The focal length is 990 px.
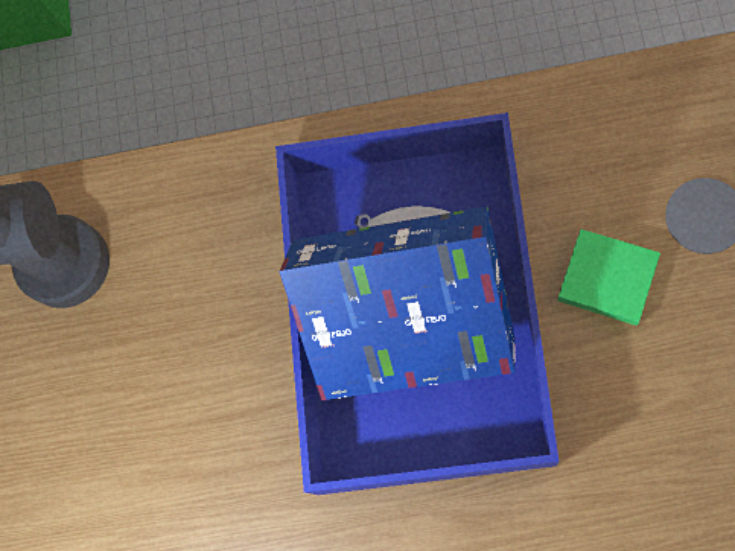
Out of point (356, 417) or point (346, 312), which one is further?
point (356, 417)

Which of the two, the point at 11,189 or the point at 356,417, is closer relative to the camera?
the point at 11,189

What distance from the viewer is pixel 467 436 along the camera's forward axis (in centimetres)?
106.8

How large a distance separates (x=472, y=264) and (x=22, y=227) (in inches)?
17.60

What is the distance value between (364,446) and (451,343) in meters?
0.176

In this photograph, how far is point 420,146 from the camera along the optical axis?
1130mm

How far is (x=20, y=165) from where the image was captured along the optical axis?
2.128m

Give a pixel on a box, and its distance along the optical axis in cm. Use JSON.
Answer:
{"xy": [400, 305], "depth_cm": 97.3}

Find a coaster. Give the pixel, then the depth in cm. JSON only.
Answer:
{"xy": [705, 215], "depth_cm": 108.9}

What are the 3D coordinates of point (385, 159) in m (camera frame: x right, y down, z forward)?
(0.022, -0.136, 1.156)

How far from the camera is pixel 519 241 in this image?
1041 millimetres

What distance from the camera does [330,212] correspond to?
1.158 metres

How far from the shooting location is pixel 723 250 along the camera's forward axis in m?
1.079

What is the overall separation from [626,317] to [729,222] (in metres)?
0.164

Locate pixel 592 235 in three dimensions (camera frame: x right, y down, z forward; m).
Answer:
(0.250, -0.045, 1.085)

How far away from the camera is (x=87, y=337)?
45.93 inches

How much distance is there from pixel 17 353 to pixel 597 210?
0.690m

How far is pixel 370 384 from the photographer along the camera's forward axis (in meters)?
1.023
